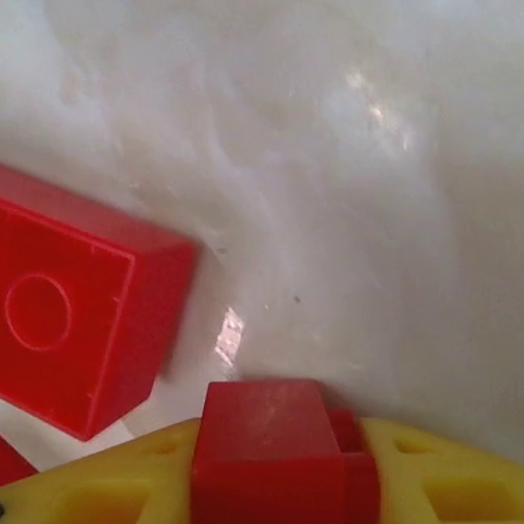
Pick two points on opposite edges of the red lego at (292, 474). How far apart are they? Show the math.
Actual size ≈ 2.4 cm
Endpoints: (191, 474), (375, 474)
Apparent size = 375 - 191 = 184 px
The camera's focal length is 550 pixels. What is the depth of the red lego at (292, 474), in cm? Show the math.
Depth = focal length × actual size / apparent size = 550 × 2.4 / 184 = 7.2 cm
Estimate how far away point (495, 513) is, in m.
0.070
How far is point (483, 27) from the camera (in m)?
0.087
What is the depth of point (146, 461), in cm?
7.4
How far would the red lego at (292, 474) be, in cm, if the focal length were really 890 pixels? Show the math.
Depth = focal length × actual size / apparent size = 890 × 2.4 / 184 = 11.6 cm
